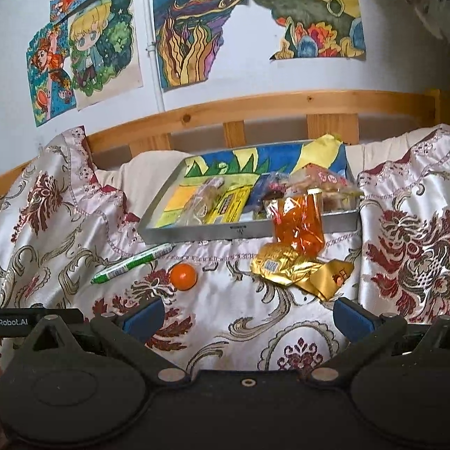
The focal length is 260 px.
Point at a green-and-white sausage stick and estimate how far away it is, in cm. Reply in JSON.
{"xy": [132, 263], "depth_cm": 36.6}
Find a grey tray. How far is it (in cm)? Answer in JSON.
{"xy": [211, 233], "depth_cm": 38.8}
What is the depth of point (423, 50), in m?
0.42
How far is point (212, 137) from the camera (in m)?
0.58
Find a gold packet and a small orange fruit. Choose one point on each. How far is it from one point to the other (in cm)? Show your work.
Gold packet: at (295, 270), depth ≈ 27.2 cm
Small orange fruit: at (184, 276), depth ≈ 31.3 cm
Offset in the image plane ≈ 12.9 cm
Depth offset = 31.3 - 27.2 = 4.1 cm
Total distance = √(offset in the image plane² + depth offset²) = √(12.9² + 4.1²) = 13.5 cm
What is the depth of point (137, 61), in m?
0.54
